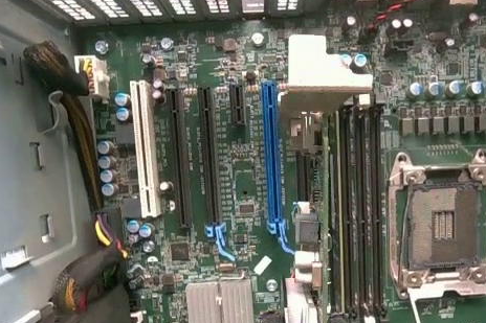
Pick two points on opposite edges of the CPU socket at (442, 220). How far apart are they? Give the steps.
Actual span ≈ 8.5 cm
Edges: (441, 166), (445, 288)
Span in the image = sqrt((445 - 441)^2 + (288 - 166)^2) = 122 px
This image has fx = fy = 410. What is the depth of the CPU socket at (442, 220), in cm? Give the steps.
Distance = focal length * actual span / span in the image = 410 * 8.5 / 122 = 28.6 cm
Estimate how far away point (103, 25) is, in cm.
26.1
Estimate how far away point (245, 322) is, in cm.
28.7
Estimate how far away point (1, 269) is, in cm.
18.1
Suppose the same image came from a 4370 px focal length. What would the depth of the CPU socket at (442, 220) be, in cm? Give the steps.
Distance = focal length * actual span / span in the image = 4370 * 8.5 / 122 = 304.5 cm
